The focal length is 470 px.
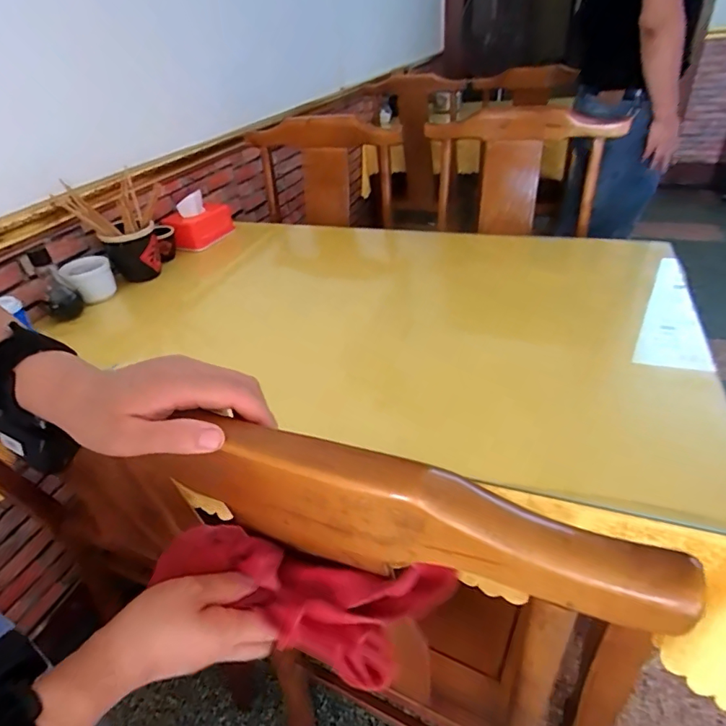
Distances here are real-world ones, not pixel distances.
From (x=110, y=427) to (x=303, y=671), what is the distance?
712mm

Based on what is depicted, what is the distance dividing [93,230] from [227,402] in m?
0.90

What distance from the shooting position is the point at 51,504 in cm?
87.1

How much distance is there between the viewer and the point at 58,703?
0.26 meters

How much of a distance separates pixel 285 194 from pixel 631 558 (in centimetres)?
171.5

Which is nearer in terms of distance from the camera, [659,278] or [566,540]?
[566,540]

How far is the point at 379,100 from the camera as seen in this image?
7.381 ft

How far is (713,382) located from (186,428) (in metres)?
1.17

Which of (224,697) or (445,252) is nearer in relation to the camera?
(224,697)

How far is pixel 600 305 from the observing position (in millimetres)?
1152

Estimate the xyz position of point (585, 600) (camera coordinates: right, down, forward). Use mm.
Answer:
(116, 123, 243)

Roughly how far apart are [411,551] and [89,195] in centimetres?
105.4

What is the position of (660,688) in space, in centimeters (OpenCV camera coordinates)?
(63.2, 69.2, 99.4)

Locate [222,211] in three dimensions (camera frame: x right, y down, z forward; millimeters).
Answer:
(-361, -389, 1204)

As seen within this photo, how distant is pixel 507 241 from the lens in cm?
112.1

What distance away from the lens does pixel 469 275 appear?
125.9cm

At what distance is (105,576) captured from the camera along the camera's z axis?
3.216ft

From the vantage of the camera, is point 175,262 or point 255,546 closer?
point 255,546

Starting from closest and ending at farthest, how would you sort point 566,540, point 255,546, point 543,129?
point 566,540, point 255,546, point 543,129

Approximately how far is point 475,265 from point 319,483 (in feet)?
3.45

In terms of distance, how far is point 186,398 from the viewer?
29.7 cm

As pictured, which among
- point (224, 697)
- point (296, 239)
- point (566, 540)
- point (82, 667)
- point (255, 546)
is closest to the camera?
point (566, 540)

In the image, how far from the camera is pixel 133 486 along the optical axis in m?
0.67
